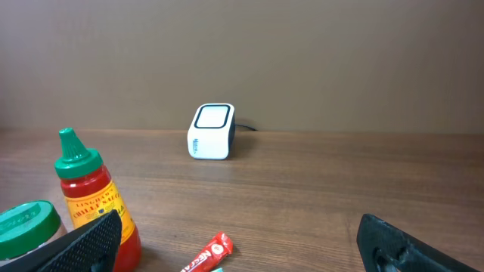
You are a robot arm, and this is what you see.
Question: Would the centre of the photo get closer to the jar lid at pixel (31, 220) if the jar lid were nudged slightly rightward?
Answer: Yes.

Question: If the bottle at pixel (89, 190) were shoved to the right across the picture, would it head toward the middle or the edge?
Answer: The middle.

